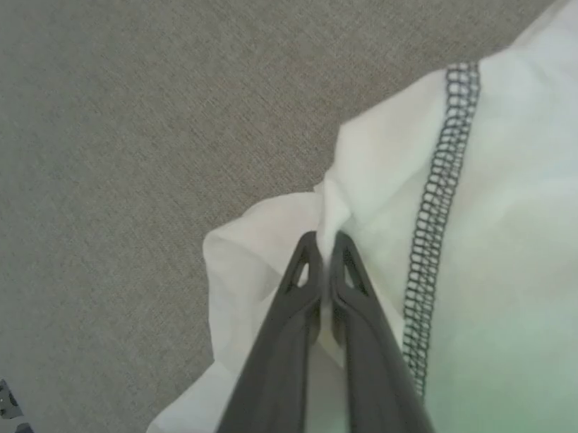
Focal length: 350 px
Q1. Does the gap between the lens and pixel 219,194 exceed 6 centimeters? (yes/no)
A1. yes

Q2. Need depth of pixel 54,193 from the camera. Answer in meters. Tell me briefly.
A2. Measured from the camera, pixel 54,193 is 0.170 meters away.

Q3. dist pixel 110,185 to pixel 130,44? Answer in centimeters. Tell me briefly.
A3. Measured in 3D, the distance from pixel 110,185 to pixel 130,44 is 7.0 centimeters.

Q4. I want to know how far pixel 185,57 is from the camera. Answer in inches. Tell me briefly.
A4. Measured from the camera, pixel 185,57 is 6.2 inches away.

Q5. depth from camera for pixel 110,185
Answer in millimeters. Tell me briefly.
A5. The range from the camera to pixel 110,185 is 159 millimeters.

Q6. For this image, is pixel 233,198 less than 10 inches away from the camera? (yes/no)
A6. yes

